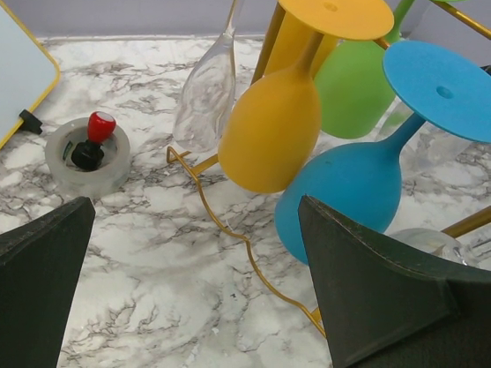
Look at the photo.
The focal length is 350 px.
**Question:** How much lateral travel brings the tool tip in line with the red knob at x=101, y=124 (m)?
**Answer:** left 0.137 m

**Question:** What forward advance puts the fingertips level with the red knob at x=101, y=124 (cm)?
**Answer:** around 24.4 cm

